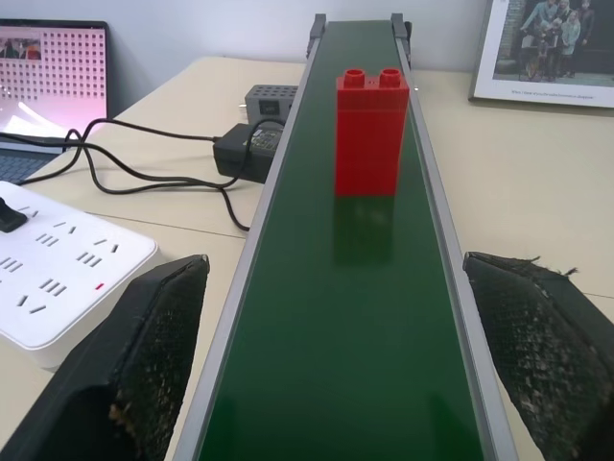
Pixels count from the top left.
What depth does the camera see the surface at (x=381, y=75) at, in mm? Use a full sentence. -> The camera is separated from the surface at (x=381, y=75) by 174 millimeters.
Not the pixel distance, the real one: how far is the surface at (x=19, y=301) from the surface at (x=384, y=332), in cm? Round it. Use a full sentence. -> The distance from the surface at (x=19, y=301) to the surface at (x=384, y=332) is 20 centimeters.
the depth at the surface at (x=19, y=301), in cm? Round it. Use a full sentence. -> The distance between the lens and the surface at (x=19, y=301) is 21 centimeters.
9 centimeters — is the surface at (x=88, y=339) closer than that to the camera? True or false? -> true
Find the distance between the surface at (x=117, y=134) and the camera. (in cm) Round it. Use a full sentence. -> From where the picture was taken, the surface at (x=117, y=134) is about 44 centimeters away.
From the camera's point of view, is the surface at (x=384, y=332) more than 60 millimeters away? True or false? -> true
